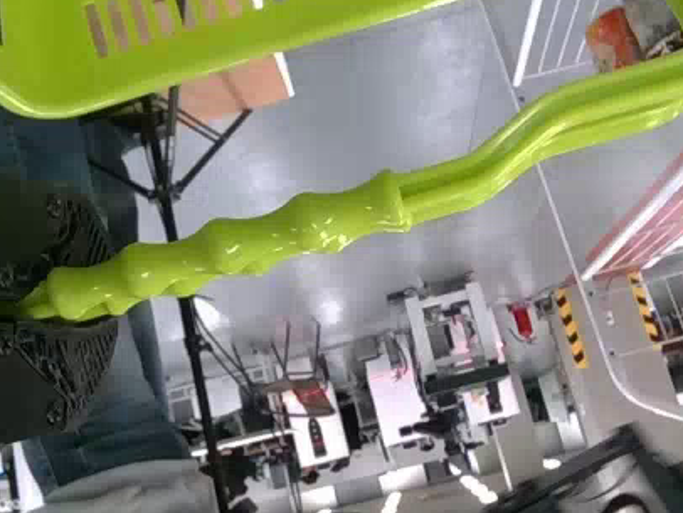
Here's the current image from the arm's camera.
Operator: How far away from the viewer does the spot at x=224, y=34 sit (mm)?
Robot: Maybe 336 millimetres.
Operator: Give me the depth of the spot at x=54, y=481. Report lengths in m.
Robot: It's about 1.127 metres away.
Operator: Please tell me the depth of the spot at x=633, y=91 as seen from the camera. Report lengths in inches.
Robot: About 6.7 inches from the camera.
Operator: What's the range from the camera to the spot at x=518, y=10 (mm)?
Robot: Around 1779 millimetres.
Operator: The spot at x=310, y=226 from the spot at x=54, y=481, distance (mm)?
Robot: approx 1159 millimetres
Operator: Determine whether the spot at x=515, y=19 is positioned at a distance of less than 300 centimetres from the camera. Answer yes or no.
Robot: yes
